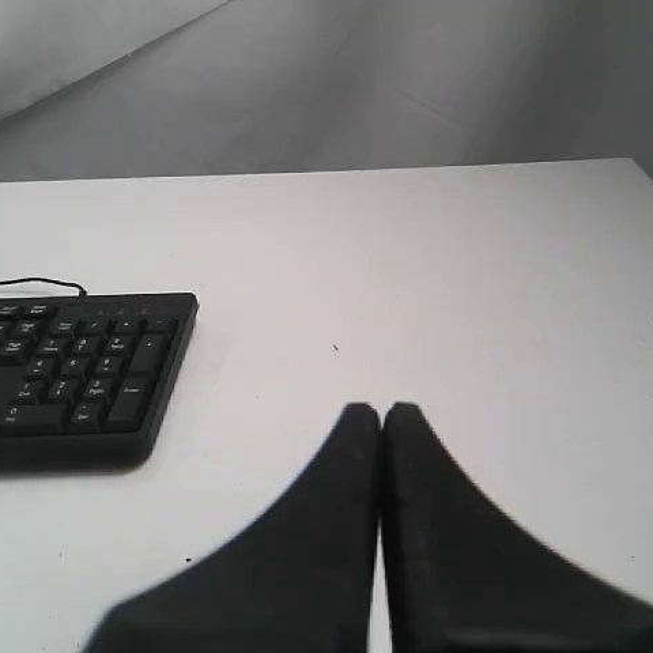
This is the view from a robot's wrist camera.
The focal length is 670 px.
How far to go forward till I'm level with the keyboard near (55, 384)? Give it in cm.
23.8 cm.
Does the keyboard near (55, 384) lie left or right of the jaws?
Pretty sure it's left.
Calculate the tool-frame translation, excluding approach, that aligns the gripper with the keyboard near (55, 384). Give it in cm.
It's 17.6 cm left and 10.2 cm down in the gripper's frame.
